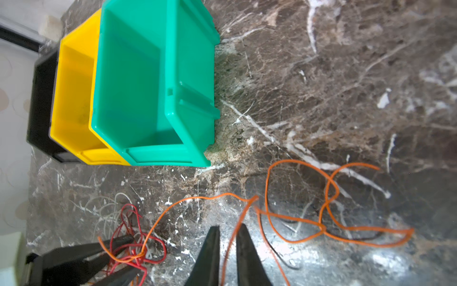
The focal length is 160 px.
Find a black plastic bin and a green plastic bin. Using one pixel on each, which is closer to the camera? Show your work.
Black plastic bin: at (38, 139), depth ≈ 29.4 cm
Green plastic bin: at (156, 113), depth ≈ 23.8 cm
Compare the depths: 23.8 < 29.4
Closer: green plastic bin
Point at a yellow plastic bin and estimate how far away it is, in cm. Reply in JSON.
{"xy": [70, 132], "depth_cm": 24.2}
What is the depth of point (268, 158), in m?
0.16
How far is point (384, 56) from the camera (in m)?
0.13
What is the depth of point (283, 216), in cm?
15.3
